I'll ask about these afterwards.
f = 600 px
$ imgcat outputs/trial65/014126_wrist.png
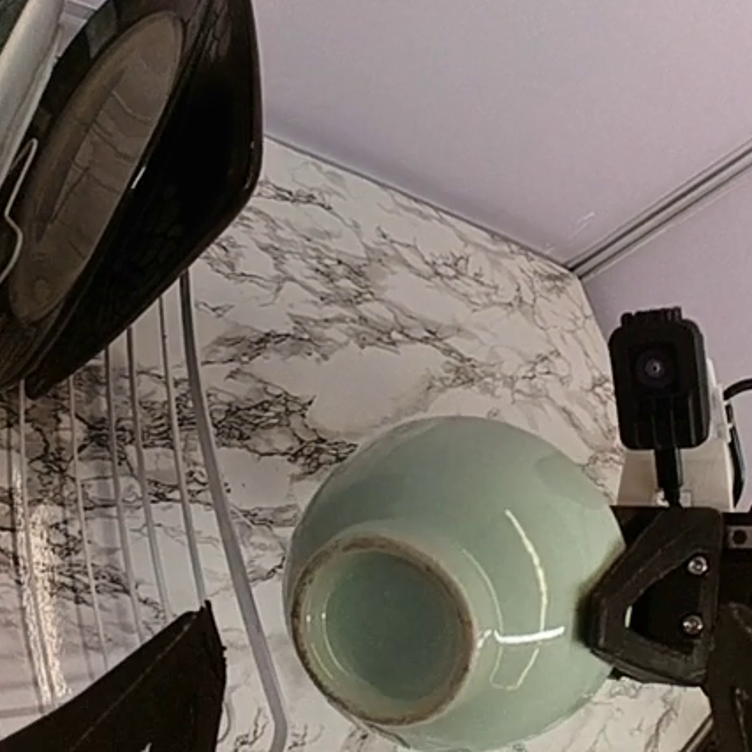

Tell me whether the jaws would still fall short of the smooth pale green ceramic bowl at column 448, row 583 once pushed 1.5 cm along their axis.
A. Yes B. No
A
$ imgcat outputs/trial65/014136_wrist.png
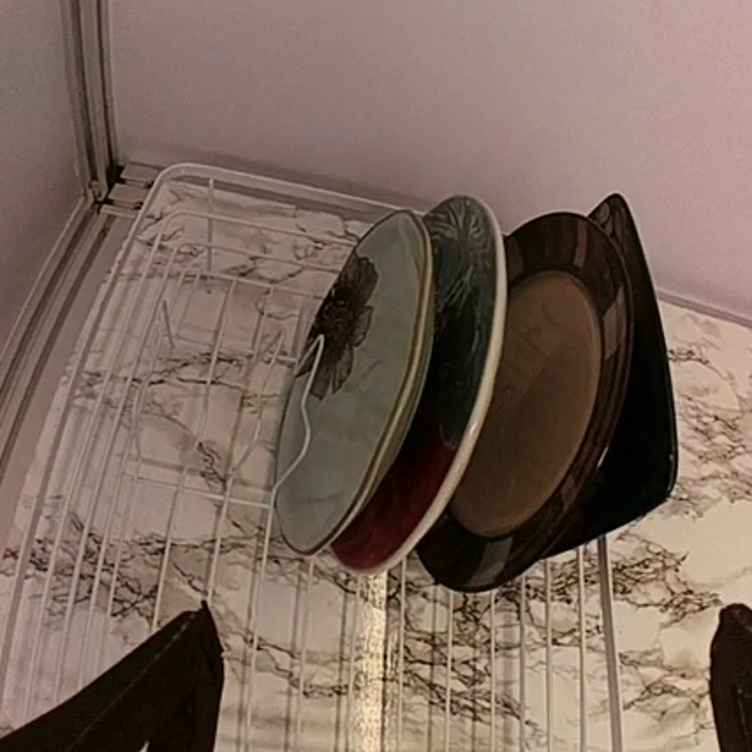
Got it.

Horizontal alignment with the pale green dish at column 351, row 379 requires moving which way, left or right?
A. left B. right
A
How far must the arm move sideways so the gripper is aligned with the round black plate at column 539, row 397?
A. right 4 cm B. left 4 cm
A
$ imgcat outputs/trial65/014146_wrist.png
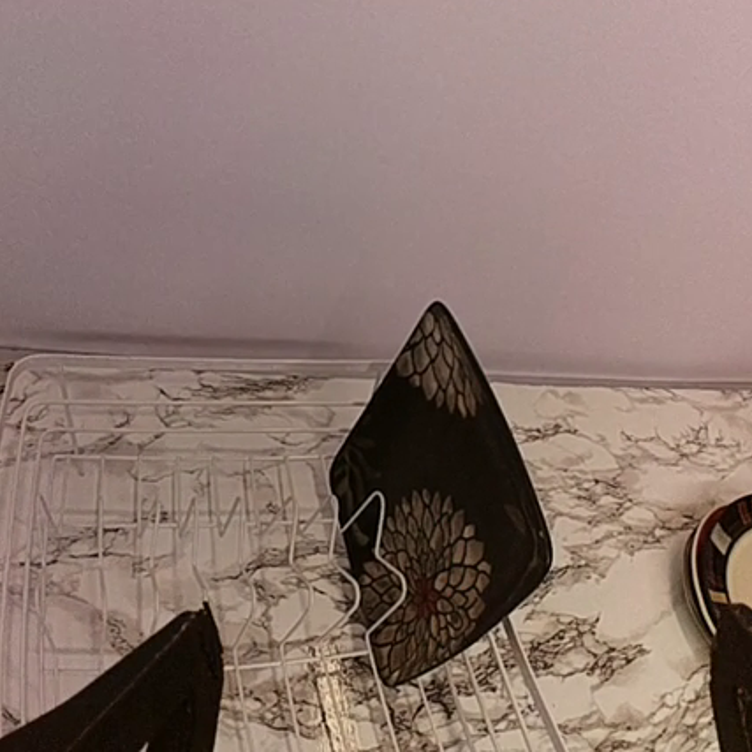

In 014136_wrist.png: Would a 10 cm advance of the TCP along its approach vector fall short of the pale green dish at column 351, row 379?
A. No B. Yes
B
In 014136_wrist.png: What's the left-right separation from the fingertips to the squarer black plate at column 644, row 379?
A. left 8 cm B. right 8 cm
B
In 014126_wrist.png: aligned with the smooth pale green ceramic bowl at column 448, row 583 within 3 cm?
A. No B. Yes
B
